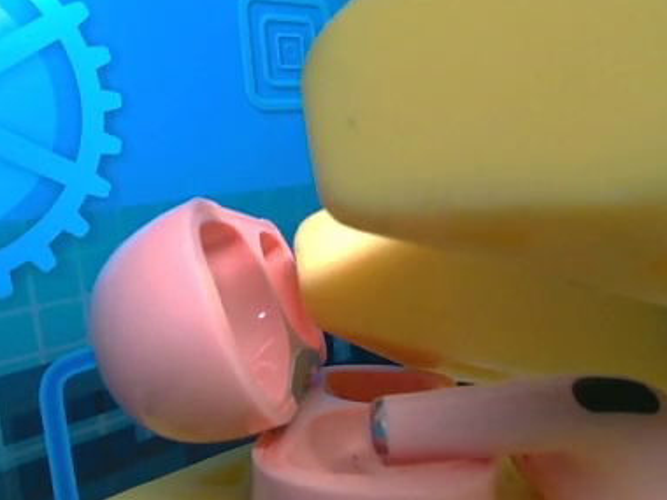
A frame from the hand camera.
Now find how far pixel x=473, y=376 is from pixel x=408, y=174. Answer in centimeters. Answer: About 6.2 centimeters.
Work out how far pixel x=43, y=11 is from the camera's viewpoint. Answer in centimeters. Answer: About 52.0 centimeters.
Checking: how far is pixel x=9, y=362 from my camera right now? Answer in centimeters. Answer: About 51.5 centimeters.
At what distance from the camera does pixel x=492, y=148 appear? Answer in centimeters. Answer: About 4.1 centimeters.
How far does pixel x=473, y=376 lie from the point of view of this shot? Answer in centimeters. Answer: About 10.0 centimeters.
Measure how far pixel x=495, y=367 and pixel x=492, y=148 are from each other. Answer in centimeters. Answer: About 6.2 centimeters.
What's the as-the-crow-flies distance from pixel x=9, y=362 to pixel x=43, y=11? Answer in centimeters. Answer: About 26.5 centimeters.
